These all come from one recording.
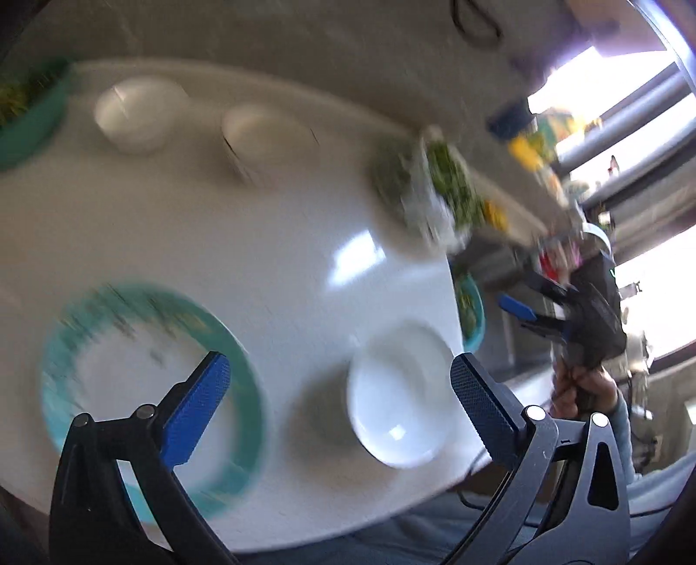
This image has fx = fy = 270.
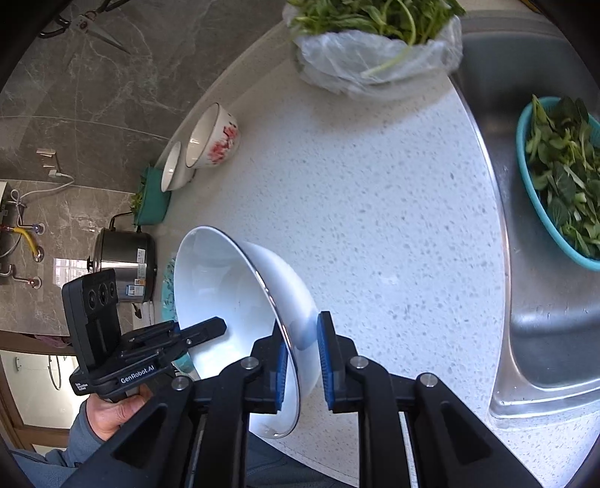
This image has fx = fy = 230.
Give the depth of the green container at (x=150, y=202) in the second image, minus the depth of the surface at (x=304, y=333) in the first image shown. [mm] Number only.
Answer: 218
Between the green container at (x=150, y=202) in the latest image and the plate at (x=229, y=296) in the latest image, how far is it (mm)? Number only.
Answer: 524
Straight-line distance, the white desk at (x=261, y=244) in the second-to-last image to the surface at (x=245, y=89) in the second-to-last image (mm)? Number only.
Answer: 201
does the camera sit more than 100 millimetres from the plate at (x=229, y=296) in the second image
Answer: Yes.
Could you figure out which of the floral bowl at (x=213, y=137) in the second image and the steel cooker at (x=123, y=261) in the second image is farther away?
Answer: steel cooker
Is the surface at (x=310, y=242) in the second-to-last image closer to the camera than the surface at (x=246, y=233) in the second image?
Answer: No.
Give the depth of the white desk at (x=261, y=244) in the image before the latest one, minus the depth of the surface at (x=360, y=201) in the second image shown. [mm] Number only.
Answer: 123
